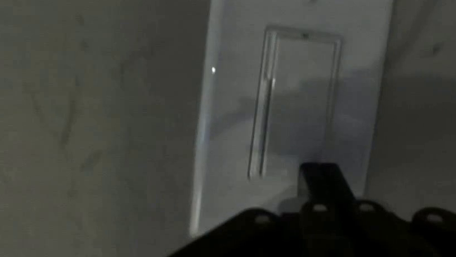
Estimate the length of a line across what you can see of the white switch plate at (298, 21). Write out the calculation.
Physical span ≈ 8.0 cm
Opposite edges: (202, 92), (375, 117)
Span in pixels = sqrt((375 - 202)^2 + (117 - 92)^2) = 175 px
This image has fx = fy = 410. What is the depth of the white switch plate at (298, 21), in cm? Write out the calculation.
Depth = focal length * physical span / span in pixels = 410 * 8.0 / 175 = 18.7 cm
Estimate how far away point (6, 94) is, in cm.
16.2
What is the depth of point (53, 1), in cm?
16.0
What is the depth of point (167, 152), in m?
0.177
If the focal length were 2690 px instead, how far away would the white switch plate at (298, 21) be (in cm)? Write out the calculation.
Depth = focal length * physical span / span in pixels = 2690 * 8.0 / 175 = 123.0 cm
